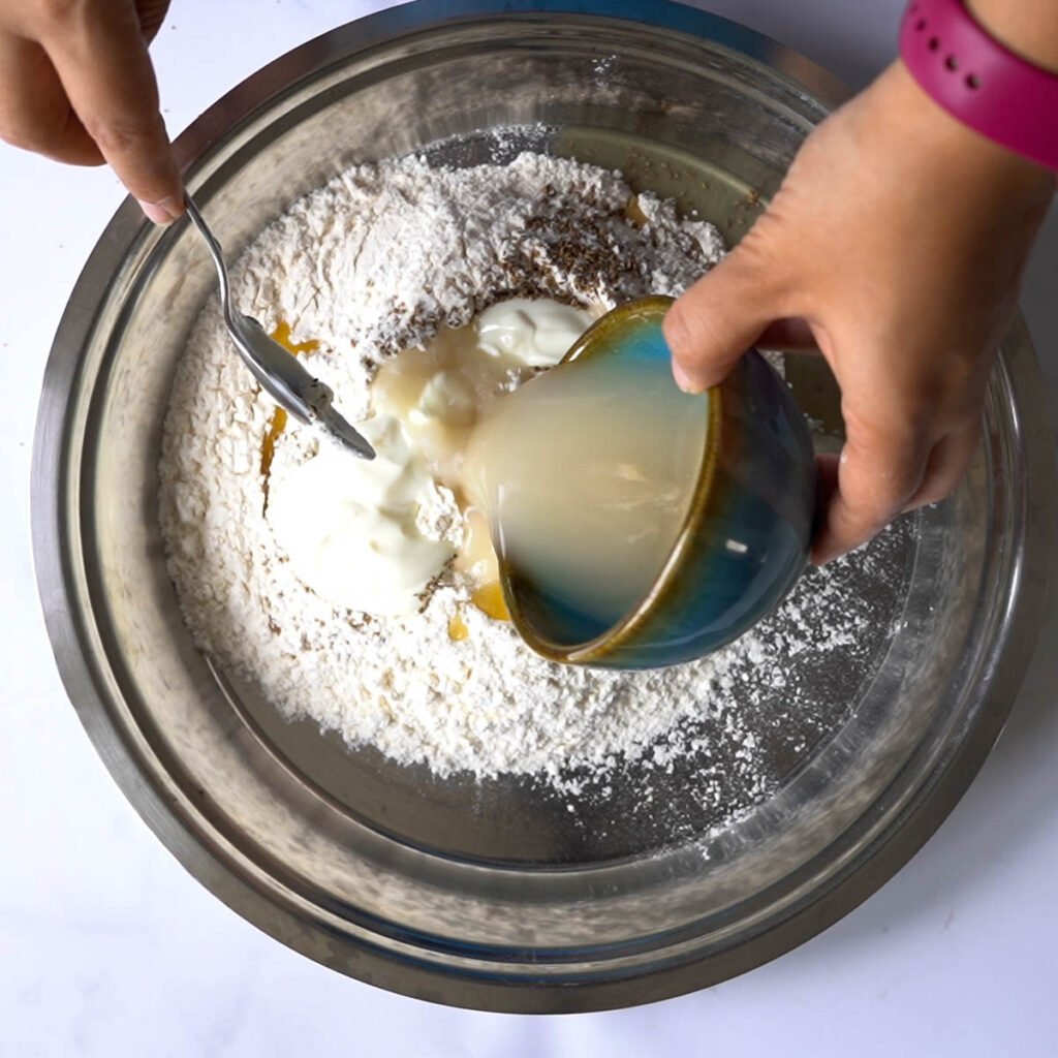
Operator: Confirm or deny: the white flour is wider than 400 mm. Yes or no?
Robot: no
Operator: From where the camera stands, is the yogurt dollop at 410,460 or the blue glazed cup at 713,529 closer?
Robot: The blue glazed cup is closer to the camera.
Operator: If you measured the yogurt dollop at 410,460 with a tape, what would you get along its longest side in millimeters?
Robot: Estimated 105 mm.
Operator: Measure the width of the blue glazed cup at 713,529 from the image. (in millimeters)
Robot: My estimate is 79 mm.
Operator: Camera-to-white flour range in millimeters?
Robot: Around 478 mm.
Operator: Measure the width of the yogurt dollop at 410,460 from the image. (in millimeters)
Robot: 53 mm, roughly.
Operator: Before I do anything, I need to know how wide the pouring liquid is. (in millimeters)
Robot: Probably around 65 mm.
